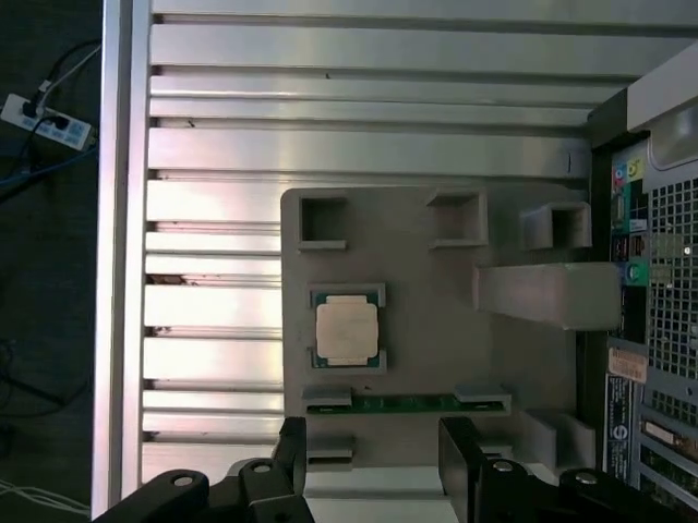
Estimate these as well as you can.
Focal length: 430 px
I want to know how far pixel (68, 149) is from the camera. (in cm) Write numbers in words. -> One hundred eleven centimetres.
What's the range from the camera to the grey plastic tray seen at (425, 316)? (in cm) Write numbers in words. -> Thirty-two centimetres.
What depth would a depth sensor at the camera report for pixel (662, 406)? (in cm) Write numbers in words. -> Twenty-six centimetres.
